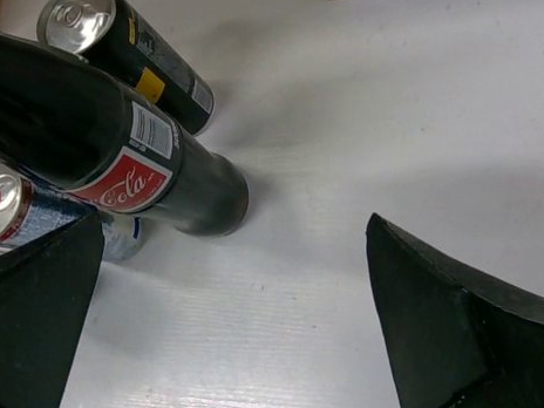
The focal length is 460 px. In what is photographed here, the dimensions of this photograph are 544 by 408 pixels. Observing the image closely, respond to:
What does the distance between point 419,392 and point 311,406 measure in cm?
22.9

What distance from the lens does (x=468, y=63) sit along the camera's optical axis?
330 millimetres

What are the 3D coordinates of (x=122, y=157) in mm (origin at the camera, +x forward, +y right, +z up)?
(201, -67, 21)

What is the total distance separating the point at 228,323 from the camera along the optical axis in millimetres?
344

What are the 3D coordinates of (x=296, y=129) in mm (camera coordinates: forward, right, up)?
(358, 18, 58)

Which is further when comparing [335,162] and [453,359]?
[335,162]

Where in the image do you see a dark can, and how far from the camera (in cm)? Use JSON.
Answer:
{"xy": [128, 47], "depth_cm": 26.4}

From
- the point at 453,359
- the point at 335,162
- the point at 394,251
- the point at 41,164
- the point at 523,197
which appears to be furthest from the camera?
the point at 335,162

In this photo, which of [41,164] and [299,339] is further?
[299,339]

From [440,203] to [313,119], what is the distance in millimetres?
111

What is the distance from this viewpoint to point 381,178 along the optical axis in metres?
0.332

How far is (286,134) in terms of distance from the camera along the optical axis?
0.359 meters

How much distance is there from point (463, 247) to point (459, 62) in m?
0.133

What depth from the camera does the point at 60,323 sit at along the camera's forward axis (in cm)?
11.8

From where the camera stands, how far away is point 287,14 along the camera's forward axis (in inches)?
14.95

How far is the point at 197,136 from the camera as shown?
0.382m

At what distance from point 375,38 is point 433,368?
30.5 cm

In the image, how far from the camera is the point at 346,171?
1.116 feet
